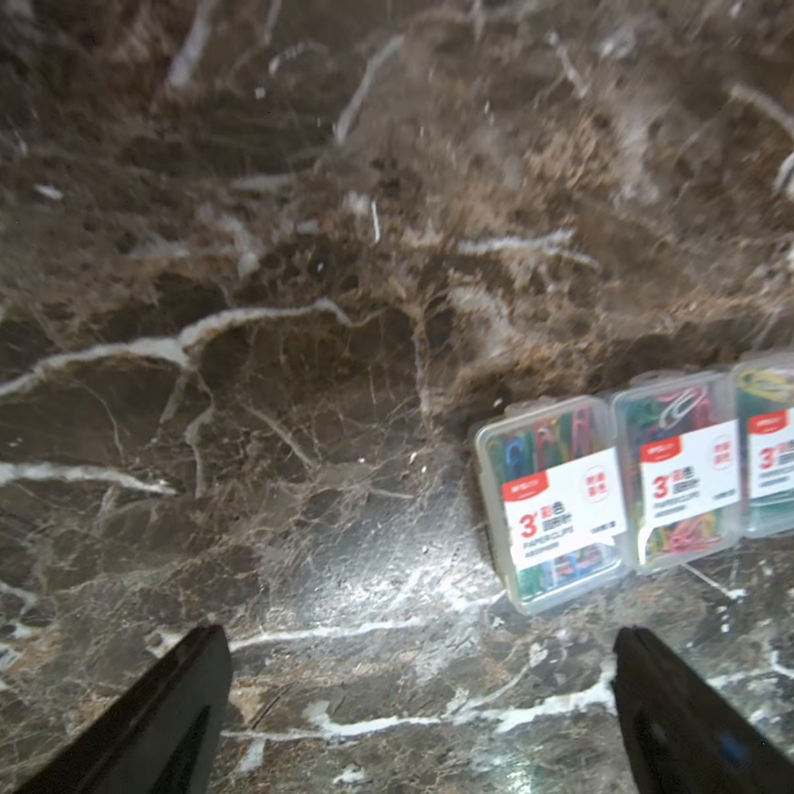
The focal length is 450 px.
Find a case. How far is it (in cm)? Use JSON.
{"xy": [678, 403], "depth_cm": 17.4}
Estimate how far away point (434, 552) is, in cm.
18.2
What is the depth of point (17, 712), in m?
0.158
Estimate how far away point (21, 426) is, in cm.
14.7
